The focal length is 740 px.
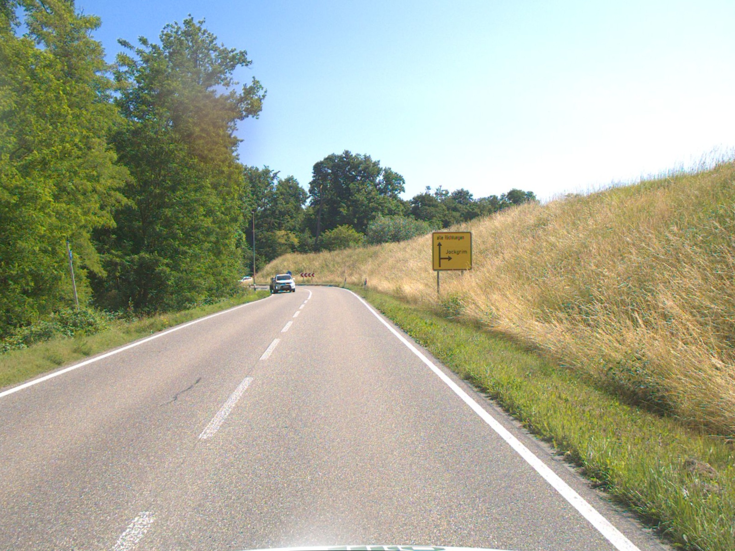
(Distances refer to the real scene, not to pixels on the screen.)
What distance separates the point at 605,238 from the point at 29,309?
48.2 feet

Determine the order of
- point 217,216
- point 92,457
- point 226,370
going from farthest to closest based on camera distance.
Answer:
1. point 217,216
2. point 226,370
3. point 92,457

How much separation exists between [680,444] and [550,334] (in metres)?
7.64

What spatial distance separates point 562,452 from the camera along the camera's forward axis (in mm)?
6312

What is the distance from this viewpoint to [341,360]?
12.5m

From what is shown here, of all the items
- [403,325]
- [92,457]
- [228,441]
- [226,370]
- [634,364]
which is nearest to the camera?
[92,457]

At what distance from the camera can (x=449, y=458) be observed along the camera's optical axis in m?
6.12

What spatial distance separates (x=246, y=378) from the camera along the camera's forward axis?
10284 mm

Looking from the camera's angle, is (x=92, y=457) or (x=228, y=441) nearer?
(x=92, y=457)

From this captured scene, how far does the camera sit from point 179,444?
641 centimetres

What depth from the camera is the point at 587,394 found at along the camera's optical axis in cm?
872

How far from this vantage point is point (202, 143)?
38.9 metres

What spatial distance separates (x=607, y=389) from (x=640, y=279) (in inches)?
144

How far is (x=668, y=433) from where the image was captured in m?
7.03

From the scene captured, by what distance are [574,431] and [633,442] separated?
0.57 metres

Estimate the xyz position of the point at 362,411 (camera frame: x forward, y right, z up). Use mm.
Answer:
(8224, -55, -1431)

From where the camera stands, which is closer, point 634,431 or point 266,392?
point 634,431

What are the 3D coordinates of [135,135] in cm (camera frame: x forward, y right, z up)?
(3061, -966, 556)

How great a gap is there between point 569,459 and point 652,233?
10.7 metres

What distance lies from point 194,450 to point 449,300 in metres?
19.7

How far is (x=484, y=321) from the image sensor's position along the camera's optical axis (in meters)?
19.7

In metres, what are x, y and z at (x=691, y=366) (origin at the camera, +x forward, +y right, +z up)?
(8.25, 3.55, -0.95)

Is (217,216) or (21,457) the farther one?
(217,216)
